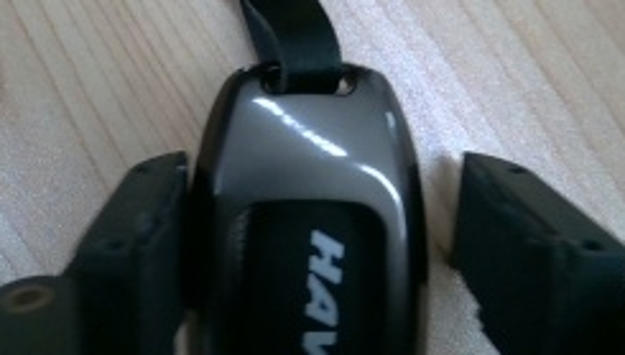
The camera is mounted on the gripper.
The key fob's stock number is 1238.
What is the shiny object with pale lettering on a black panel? A key fob
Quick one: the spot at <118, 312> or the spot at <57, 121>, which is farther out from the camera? As for the spot at <57, 121> and the spot at <118, 312>, the farther away is the spot at <57, 121>.
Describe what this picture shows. A shiny dark grey and black key fob with a black strap lies on a light wooden surface between two dark gripper fingers.
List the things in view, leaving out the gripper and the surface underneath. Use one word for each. fob
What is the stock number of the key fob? The key fob's stock number is 1238.
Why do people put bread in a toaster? People put bread in a toaster to make it warm, brown and crisp.
